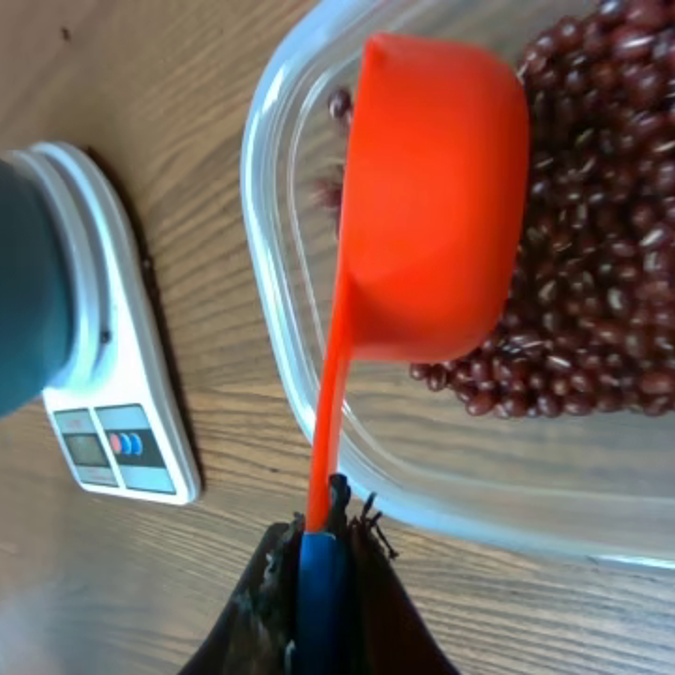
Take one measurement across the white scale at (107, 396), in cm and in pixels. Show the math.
Actual size ≈ 21.5 cm
Edge pixels: (40, 143), (137, 497)
Size in the image = √((137 − 40)² + (497 − 143)²) = 367 px
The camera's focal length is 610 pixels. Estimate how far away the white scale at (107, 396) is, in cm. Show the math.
Distance = focal length × actual size / size in the image = 610 × 21.5 / 367 = 35.7 cm
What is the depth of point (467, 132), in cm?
10.2
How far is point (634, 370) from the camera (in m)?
0.138
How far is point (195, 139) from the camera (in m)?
0.286
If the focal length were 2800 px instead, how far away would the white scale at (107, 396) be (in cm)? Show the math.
Distance = focal length × actual size / size in the image = 2800 × 21.5 / 367 = 164.0 cm
